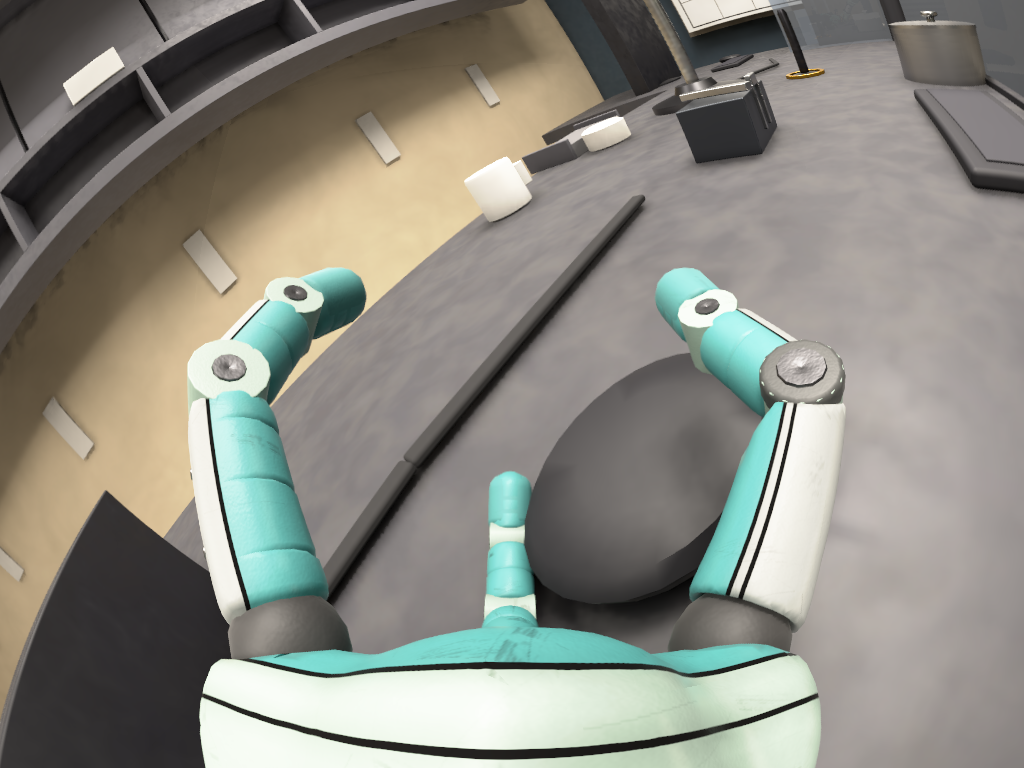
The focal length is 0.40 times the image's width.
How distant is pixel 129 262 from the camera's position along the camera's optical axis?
1111 millimetres

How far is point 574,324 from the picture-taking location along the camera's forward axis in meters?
0.288

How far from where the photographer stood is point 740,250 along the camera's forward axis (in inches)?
9.68

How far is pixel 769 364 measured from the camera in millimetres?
69

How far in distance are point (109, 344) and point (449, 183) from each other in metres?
1.848

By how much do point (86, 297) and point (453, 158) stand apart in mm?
1949

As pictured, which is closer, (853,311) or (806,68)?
(853,311)

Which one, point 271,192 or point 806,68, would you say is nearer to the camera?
point 806,68

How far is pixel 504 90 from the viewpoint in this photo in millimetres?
2092

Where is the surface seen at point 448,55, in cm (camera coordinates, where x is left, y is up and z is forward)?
(36.9, 190.9, 182.1)

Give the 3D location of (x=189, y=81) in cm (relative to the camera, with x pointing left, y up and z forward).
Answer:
(125.4, 117.6, 91.6)

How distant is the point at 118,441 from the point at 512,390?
75.90 inches

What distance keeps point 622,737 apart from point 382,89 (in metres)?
2.347

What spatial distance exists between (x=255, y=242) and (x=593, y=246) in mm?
1706

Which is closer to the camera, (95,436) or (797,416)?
(797,416)

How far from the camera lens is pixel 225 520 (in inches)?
1.85

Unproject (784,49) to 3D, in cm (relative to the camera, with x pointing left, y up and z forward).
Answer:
(-126.7, 155.5, 113.7)

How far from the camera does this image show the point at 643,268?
0.296m

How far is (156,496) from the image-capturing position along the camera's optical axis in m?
1.291

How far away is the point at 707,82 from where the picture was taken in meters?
0.704

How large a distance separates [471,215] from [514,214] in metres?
1.614

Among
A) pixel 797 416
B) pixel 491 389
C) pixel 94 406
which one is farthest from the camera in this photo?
pixel 94 406

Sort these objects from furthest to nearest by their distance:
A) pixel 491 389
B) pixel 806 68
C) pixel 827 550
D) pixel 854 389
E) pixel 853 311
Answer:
1. pixel 806 68
2. pixel 491 389
3. pixel 853 311
4. pixel 854 389
5. pixel 827 550
